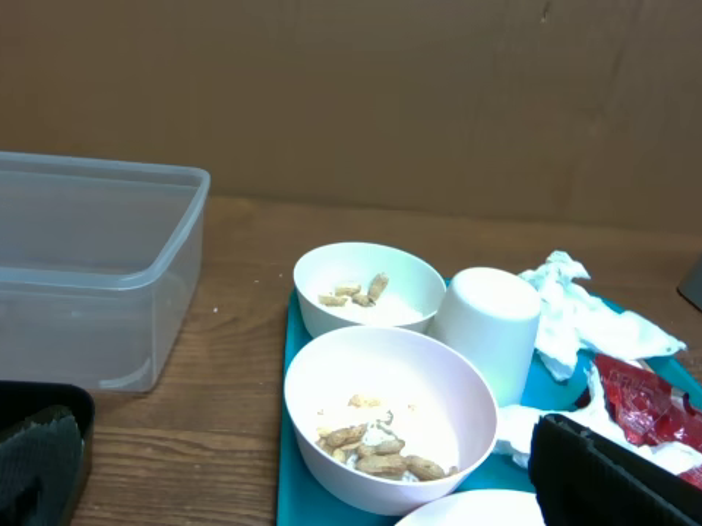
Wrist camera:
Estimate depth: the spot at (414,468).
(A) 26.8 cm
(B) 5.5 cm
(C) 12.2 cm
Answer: A
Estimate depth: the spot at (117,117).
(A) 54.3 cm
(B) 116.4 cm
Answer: A
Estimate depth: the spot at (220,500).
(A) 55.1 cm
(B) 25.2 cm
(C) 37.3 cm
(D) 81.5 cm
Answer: B
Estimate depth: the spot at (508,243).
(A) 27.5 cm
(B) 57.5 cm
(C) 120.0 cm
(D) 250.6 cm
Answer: B
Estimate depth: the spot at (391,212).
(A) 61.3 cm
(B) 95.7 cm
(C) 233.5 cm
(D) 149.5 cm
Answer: A
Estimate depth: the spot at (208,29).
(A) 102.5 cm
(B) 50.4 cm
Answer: B
